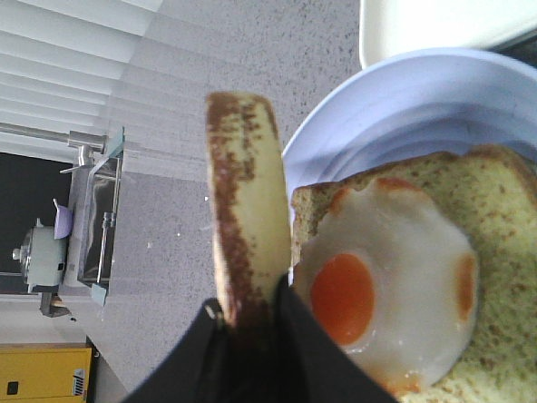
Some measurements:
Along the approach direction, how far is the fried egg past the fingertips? 0.056 meters
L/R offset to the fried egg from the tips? 0.052 meters to the right
